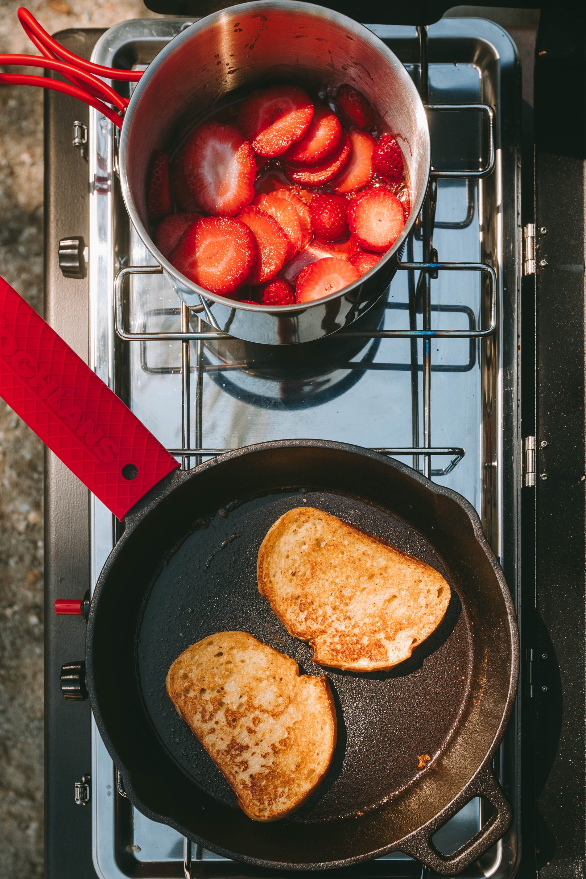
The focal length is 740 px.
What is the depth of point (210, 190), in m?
0.41
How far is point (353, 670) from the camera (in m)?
0.46
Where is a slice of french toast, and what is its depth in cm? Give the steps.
Position in the image: (349, 592)
Opposite edges: (263, 542), (428, 635)
Apparent size = √((428 - 263)² + (635 - 542)²) = 189 px
Real size ≈ 11.9 cm
Distance = focal length × real size / apparent size = 740 × 11.9 / 189 = 46.6 cm
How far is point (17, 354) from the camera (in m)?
0.41
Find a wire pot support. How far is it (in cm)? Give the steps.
Position in the image: (422, 267)
Opposite edges: (182, 390), (496, 150)
Apparent size = √((496 - 182)² + (390 - 150)²) = 395 px
Real size ≈ 23.7 cm
Distance = focal length × real size / apparent size = 740 × 23.7 / 395 = 44.4 cm
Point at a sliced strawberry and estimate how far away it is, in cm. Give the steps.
Position in the image: (220, 169)
Opposite edges: (209, 122), (230, 215)
Apparent size = √((230 - 209)² + (215 - 122)²) = 95 px
Real size ≈ 5.4 cm
Distance = focal length × real size / apparent size = 740 × 5.4 / 95 = 42.1 cm
